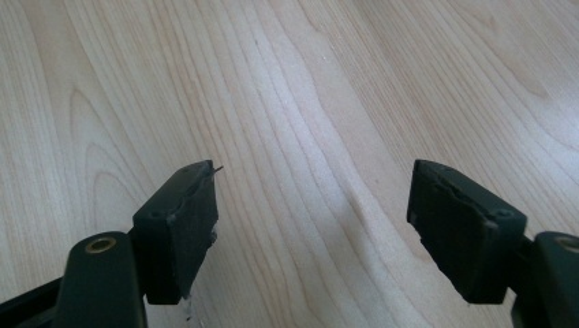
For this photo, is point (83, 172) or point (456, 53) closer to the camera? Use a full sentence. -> Of the two, point (83, 172) and point (456, 53), the one nearest the camera is point (83, 172).
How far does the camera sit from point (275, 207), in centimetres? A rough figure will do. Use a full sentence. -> The camera sees point (275, 207) at a depth of 14 cm.
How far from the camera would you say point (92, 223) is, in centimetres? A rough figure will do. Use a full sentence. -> Point (92, 223) sits 13 cm from the camera.
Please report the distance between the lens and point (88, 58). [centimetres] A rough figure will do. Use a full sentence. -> The distance between the lens and point (88, 58) is 15 cm.
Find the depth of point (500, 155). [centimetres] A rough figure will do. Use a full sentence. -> Point (500, 155) sits 15 cm from the camera.
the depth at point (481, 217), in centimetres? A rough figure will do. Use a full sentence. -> Measured from the camera, point (481, 217) is 7 cm away.
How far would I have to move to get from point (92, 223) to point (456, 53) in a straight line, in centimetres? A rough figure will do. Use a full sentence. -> The vector from point (92, 223) to point (456, 53) has a length of 21 cm.
